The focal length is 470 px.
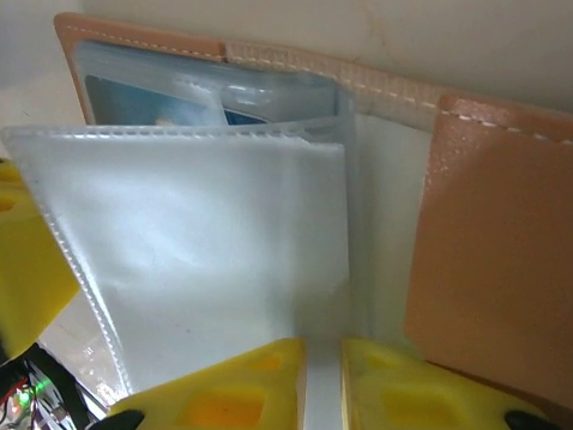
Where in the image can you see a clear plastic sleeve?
(212, 253)

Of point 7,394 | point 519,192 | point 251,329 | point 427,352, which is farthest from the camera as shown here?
point 7,394

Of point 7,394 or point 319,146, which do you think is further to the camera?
point 7,394

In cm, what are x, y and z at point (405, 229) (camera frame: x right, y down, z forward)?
(2.0, 0.2, 7.8)

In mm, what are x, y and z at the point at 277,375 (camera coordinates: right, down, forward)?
(-1, 25, 76)

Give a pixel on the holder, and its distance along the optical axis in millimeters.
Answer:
[560,253], 58 millimeters

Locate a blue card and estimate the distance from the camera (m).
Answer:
(140, 103), 0.095 m

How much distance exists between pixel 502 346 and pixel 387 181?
3.1 cm

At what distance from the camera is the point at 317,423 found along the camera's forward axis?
10.4 cm

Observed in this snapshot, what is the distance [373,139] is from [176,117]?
40 millimetres

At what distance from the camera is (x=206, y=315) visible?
0.349 ft

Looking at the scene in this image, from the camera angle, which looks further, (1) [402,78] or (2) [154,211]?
(2) [154,211]

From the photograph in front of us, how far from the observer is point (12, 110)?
17.6cm

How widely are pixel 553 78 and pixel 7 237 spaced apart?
110 millimetres

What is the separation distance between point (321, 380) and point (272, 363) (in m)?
0.02

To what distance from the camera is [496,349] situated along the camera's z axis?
2.74 inches

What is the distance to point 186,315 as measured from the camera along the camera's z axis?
0.11m

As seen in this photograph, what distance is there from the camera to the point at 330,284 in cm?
8.7

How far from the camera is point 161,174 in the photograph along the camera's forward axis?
88mm

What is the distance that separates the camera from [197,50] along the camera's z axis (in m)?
0.09
